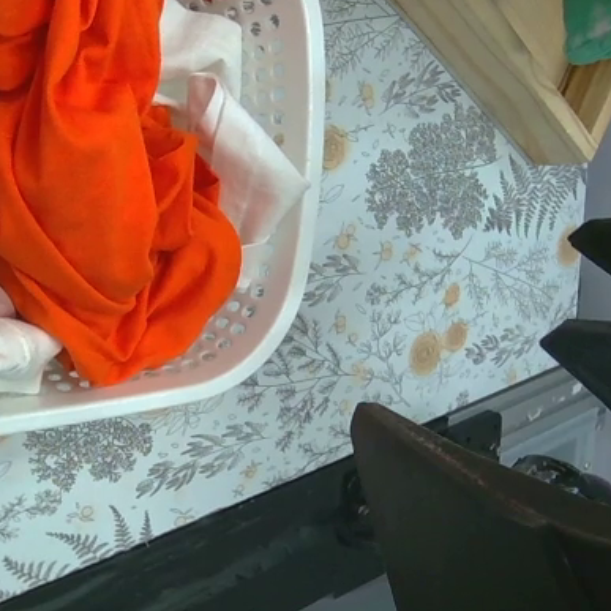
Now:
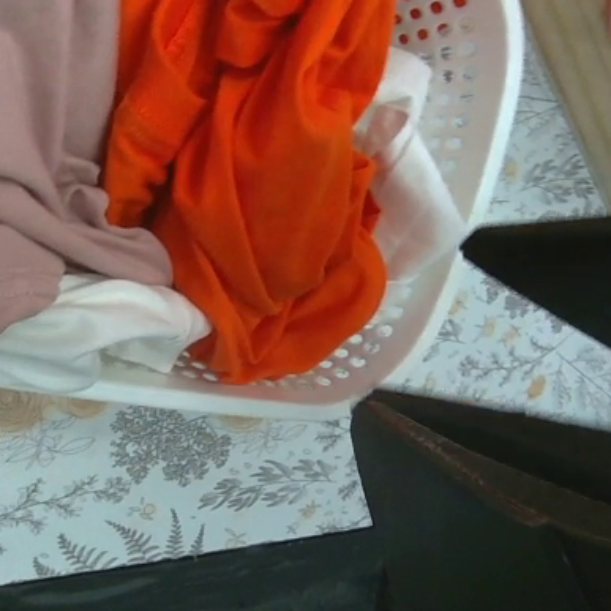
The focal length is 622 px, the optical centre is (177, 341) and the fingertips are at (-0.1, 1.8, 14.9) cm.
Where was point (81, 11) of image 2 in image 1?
out of view
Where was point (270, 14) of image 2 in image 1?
[9, 35]
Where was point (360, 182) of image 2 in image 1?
[178, 163]
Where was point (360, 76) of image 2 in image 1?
[137, 63]
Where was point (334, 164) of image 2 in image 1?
[122, 164]
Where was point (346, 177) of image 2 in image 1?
[142, 170]
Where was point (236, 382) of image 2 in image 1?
[111, 383]
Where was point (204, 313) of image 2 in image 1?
[47, 332]
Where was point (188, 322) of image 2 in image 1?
[27, 349]
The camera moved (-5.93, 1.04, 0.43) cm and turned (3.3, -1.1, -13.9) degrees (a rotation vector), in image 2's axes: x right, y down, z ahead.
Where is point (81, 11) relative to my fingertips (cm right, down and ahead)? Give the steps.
Match in image 1: out of view, so can't triangulate
Estimated depth ≈ 19.1 cm
Right of the camera ≈ -3.0 cm
Down from the camera ≈ -10.3 cm
Offset = (right, down, depth) - fingertips = (-3.0, -10.3, 19.1) - (-0.1, 1.8, 14.9) = (-2.9, -12.1, 4.2) cm
Between the fingers? no
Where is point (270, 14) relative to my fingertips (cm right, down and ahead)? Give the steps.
Match in image 1: (9, 35)
Lens distortion: small
Without the rotation = (9, 35) rotated by (-3.3, 1.1, 13.9) degrees = (98, 50)
Shift in x = 98 - 270 = -172 px
Pixels from centre = 98 - 177 = -79 px
Depth = (focal length · move right - pixels from centre · move ahead) / shift = (622 · (-5.93) - (-79) · 0.43) / (-172) = (-3688.46 - (-33.97)) / (-172) = -3654.49 / (-172) = 21.2 cm
Right of the camera = (x - centre x) · depth / focal length = (270 - 177) · 21.2 / 622 = 3.2 cm
Down from the camera = (y - centre y) · depth / focal length = (14 - 341) · 21.2 / 622 = -11.1 cm
Offset = (right, down, depth) - fingertips = (3.2, -11.1, 21.2) - (-0.1, 1.8, 14.9) = (3.3, -12.9, 6.3) cm
Between the fingers? no
